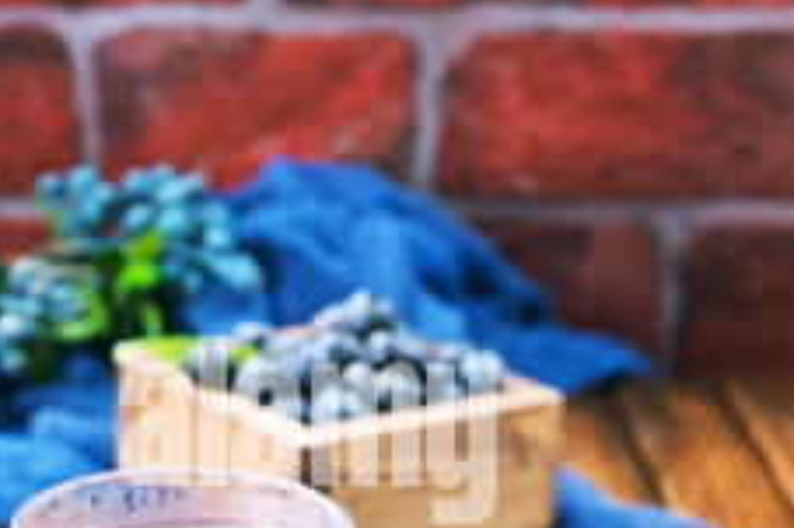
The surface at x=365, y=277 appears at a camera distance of 88.8 centimeters.
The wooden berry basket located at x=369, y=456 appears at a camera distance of 74.5 centimeters.
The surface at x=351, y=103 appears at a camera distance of 98.2 centimeters.
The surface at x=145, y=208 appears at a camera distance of 90.0 centimeters.
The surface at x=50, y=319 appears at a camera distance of 88.6 centimeters.
